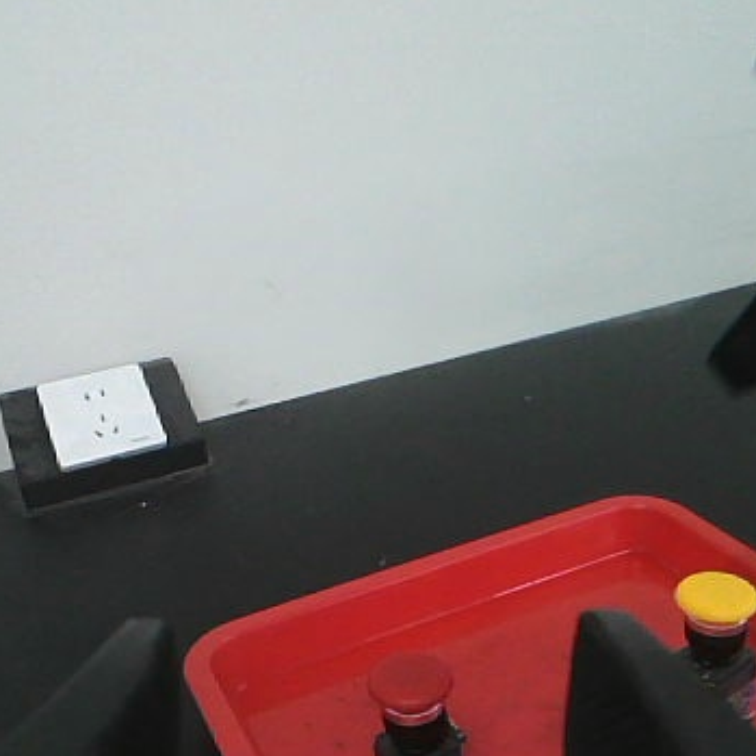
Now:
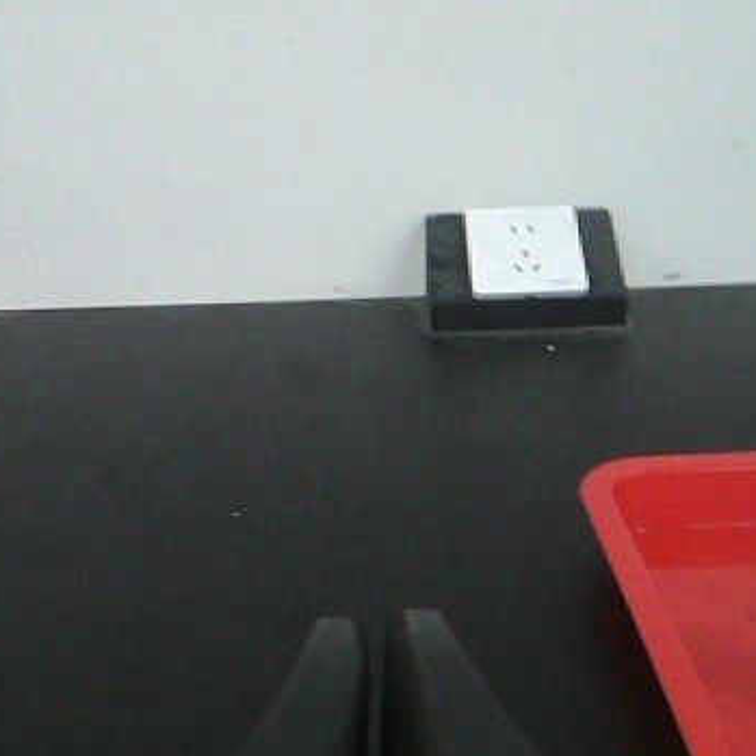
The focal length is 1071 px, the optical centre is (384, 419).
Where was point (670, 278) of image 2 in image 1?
[239, 404]
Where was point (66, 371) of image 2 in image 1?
out of view
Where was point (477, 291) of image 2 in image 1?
[63, 464]
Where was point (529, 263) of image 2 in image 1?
[108, 427]
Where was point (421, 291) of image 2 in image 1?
[9, 467]
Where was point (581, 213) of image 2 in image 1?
[147, 368]
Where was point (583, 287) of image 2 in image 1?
[162, 439]
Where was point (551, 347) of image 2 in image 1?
[143, 503]
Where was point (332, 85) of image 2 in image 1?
out of view
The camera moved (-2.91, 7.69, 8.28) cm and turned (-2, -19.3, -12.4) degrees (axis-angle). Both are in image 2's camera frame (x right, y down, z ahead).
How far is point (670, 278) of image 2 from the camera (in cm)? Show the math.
Same point in image 1: (239, 404)
Lens distortion: small
With the camera's turn undone = (239, 404) rotated by (2, 19.3, 12.4) degrees = (612, 374)
Parallax in y = 374 - 278 = 96 px
Pixels from centre = 374 - 419 = -45 px
Depth = (focal length × move down - pixels from centre × move ahead) / parallax = (1071 × 7.69 - (-45) × 8.28) / 96 = (8235.99 - (-372.6)) / 96 = 8608.59 / 96 = 89.7 cm
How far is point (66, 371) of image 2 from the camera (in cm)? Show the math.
Same point in image 1: out of view, so can't triangulate
Depth by eye ≈ 75.9 cm
